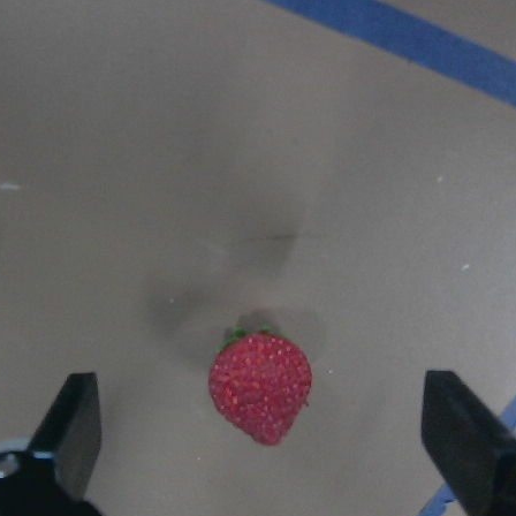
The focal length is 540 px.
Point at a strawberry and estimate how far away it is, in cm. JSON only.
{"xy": [260, 377], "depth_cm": 15.5}
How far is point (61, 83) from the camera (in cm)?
13.7
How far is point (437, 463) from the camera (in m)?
0.135
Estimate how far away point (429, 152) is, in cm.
14.9
